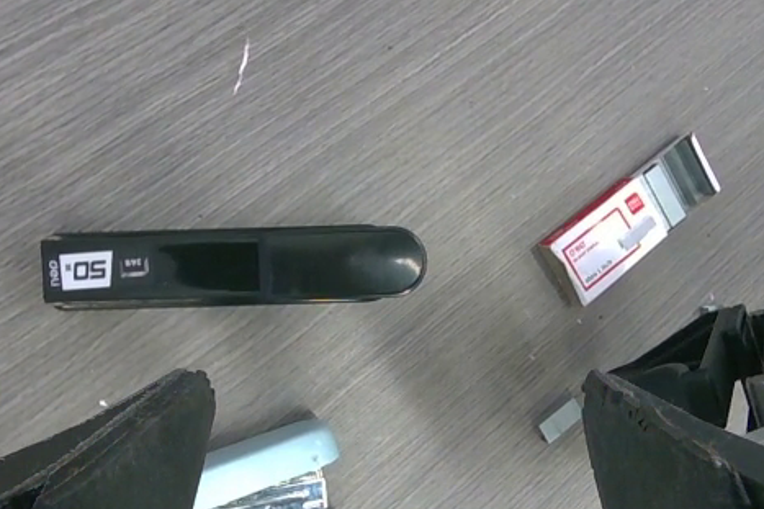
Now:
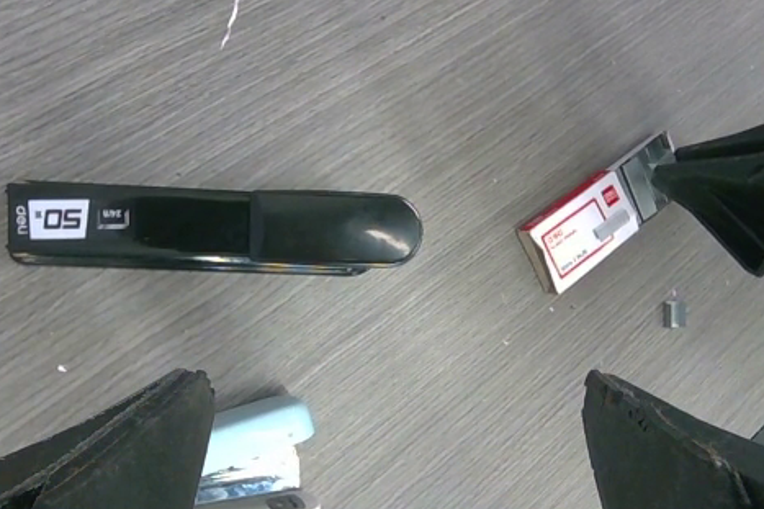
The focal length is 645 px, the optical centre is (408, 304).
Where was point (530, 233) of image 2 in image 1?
[551, 247]
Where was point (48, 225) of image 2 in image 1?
[77, 276]
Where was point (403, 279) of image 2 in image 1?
[423, 300]
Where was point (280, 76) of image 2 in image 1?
[292, 114]
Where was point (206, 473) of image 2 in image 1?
[236, 498]
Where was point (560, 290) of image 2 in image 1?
[585, 302]
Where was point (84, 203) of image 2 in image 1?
[108, 255]
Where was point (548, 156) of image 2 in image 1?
[568, 168]
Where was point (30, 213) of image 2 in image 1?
[61, 267]
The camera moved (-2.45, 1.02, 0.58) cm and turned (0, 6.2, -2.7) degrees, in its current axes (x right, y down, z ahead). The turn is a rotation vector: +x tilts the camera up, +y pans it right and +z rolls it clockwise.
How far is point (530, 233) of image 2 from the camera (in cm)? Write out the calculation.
In image 1: (551, 247)
Lens distortion: small
Corrected for the turn = (551, 247) rotated by (0, -6.2, 2.7) degrees = (482, 253)
Shift in x = 482 - 530 = -48 px
Pixels from centre = 482 - 408 = 74 px
Depth = (focal length * move right - pixels from centre * move ahead) / shift = (645 * (-2.45) - 74 * 0.58) / (-48) = (-1580.25 - 42.92) / (-48) = -1623.17 / (-48) = 33.8 cm
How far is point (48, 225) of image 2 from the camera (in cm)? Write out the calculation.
In image 1: (77, 276)
Lens distortion: small
Corrected for the turn = (77, 276) rotated by (0, -6.2, 2.7) degrees = (-15, 256)
Shift in x = -15 - 48 = -63 px
Pixels from centre = -15 - 408 = -423 px
Depth = (focal length * move right - pixels from centre * move ahead) / shift = (645 * (-2.45) - (-423) * 0.58) / (-63) = (-1580.25 - (-245.34)) / (-63) = -1334.91 / (-63) = 21.2 cm
